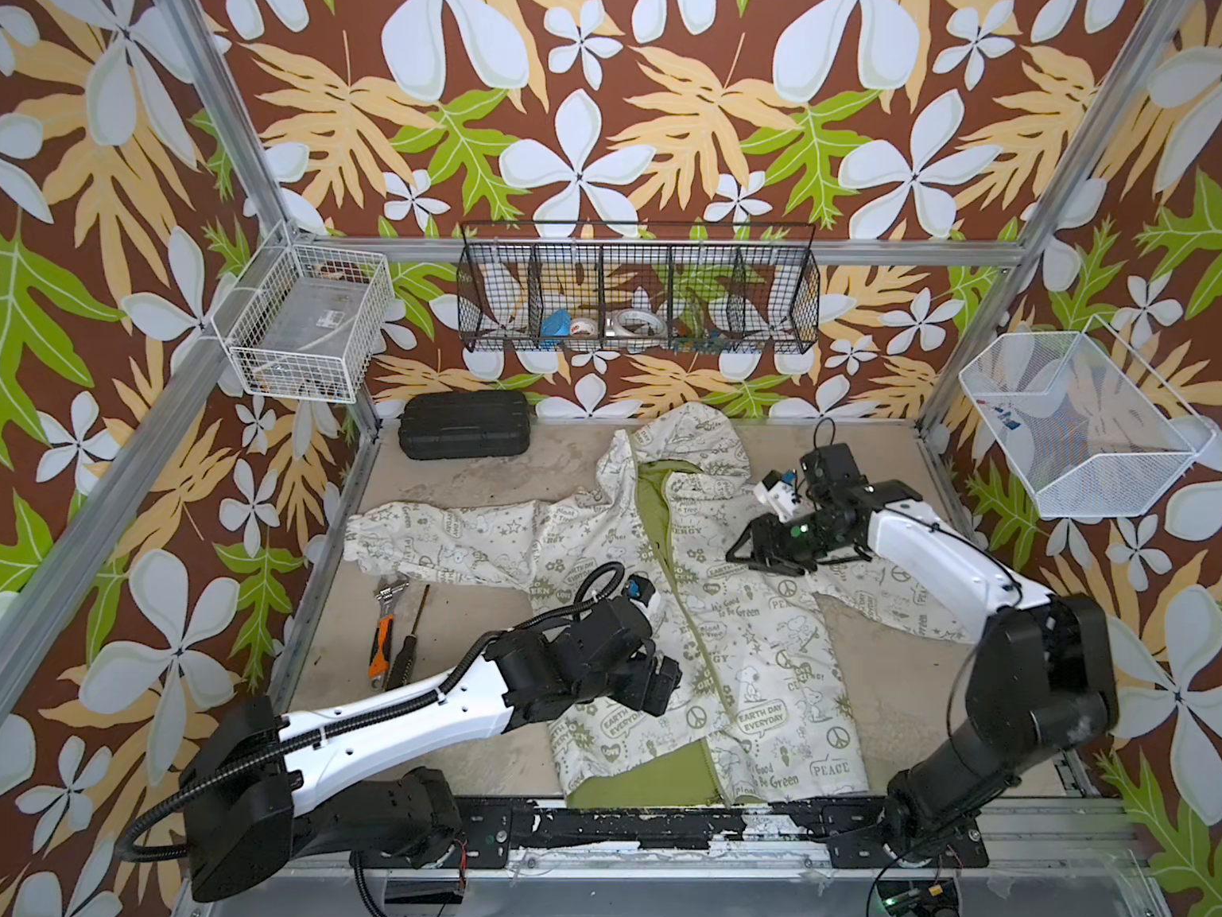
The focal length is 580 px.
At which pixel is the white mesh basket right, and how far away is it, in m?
(1091, 430), 0.830 m
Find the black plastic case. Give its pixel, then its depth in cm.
(433, 425), 116.1 cm
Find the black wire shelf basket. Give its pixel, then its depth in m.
(554, 285), 0.977 m
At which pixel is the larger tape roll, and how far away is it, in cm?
(637, 323), 100.2 cm
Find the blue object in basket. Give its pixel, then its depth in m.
(560, 324), 0.944 m
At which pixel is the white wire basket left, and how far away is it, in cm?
(310, 324), 87.3 cm
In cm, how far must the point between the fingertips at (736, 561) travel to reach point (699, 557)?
15.6
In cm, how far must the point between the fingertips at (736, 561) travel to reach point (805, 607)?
17.3
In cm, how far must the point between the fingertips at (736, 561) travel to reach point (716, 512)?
20.8
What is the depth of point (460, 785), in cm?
79.9
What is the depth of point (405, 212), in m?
0.924
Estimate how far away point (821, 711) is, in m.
0.852
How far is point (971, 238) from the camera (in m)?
0.956
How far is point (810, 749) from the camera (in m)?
0.821
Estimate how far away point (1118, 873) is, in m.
0.729
